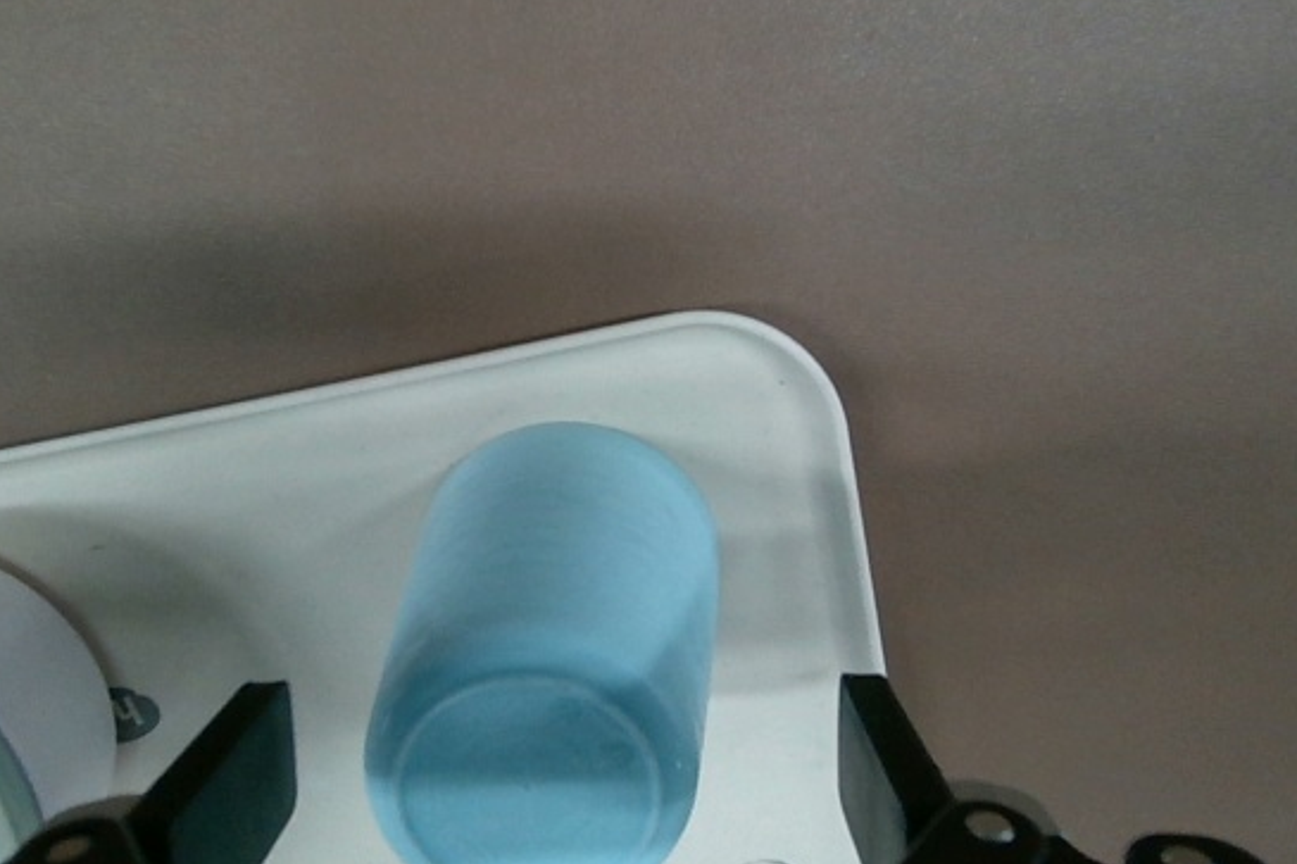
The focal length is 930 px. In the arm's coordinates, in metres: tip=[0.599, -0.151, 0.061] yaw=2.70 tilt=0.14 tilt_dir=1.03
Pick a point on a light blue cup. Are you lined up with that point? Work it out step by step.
Light blue cup: pixel (539, 715)
Going straight down, the gripper lands at: (570, 694)
Gap right in the image ≈ -0.003 m
Gap up in the image ≈ 0.012 m, ignoring height (the point only appears below the landing spot because of the viewpoint)
Image right, in the arm's axes = (cos(yaw), sin(yaw)) = (cos(2.70), sin(2.70)) = (-0.904, 0.427)
Image up, in the arm's axes = (-sin(yaw), cos(yaw)) = (-0.427, -0.904)
Move = gap right · image right + gap up · image up = -0.003 · (-0.904, 0.427) + 0.012 · (-0.427, -0.904) = (-0.002, -0.012) m
New position = tip + move = (0.599, -0.151) + (-0.002, -0.012) = (0.597, -0.163) m
Length of the move = √((-0.002)² + (-0.012)²) = 0.012 m
Lined up (within 0.02 m)? 0.012 < 0.02, so yes
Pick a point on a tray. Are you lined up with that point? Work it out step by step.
Tray: pixel (222, 548)
Going straight down, the gripper lands at: (570, 694)
Gap right in the image ≈ -0.093 m
Gap up in the image ≈ -0.003 m
Image right, in the arm's axes = (cos(yaw), sin(yaw)) = (cos(2.70), sin(2.70)) = (-0.904, 0.427)
Image up, in the arm's axes = (-sin(yaw), cos(yaw)) = (-0.427, -0.904)
Move = gap right · image right + gap up · image up = -0.093 · (-0.904, 0.427) + (-0.003) · (-0.427, -0.904) = (0.085, -0.037) m
New position = tip + move = (0.599, -0.151) + (0.085, -0.037) = (0.684, -0.188) m
Length of the move = √(0.085² + (-0.037)²) = 0.093 m
Lined up (within 0.02 m)? 0.093 ≥ 0.02, so no
